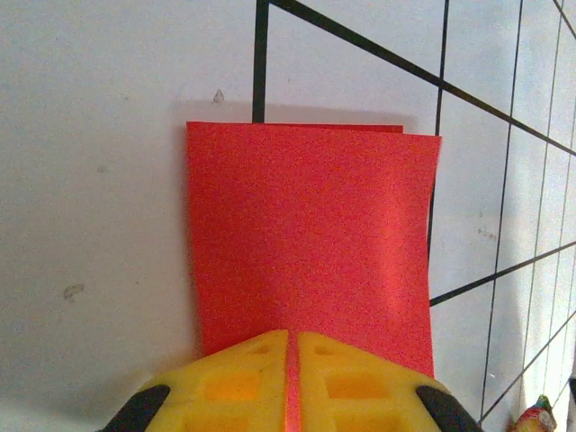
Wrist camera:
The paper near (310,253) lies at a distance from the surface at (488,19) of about 0.173m.
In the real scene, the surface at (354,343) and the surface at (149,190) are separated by 0.082m, point to point.
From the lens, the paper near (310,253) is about 0.099m away.
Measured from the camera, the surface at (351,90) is 0.114m away.
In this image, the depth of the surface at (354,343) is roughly 0.117m.
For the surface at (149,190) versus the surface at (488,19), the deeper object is the surface at (488,19).
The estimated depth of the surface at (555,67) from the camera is 0.287m.
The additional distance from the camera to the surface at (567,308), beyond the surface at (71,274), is 0.368m.
